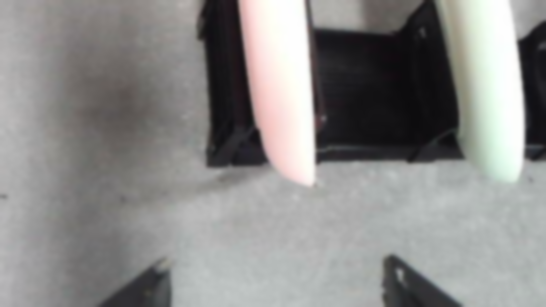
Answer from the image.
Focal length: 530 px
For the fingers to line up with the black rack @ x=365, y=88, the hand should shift 7.3 cm right.
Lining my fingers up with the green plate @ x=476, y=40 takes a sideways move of 11.4 cm right.
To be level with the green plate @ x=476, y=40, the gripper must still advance 20.7 cm.
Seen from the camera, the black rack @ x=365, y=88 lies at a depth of 45.4 cm.
